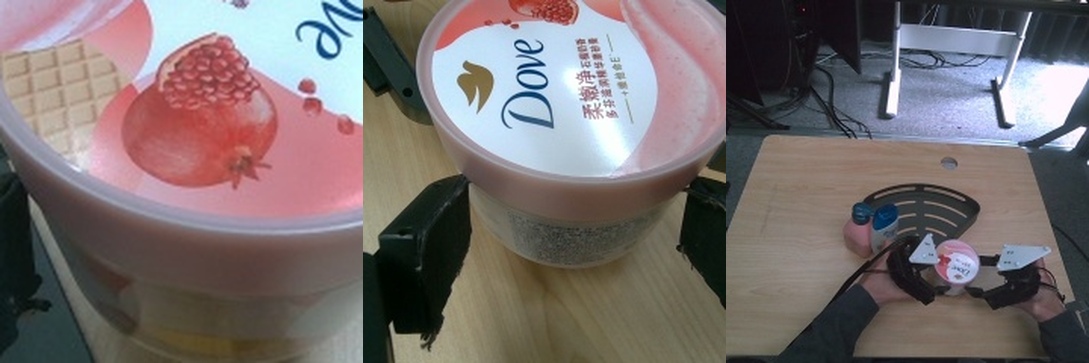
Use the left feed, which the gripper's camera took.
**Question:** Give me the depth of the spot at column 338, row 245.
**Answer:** 2.5 inches

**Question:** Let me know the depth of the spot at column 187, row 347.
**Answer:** 3.7 inches

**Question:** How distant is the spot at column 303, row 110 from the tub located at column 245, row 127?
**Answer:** 0.3 inches

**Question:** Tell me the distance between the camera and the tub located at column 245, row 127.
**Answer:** 2.6 inches

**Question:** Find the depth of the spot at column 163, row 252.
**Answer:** 2.6 inches

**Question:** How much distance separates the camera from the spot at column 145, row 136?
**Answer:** 2.6 inches

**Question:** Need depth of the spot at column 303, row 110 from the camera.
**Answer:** 2.7 inches

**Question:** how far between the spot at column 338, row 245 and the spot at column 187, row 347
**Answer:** 1.7 inches

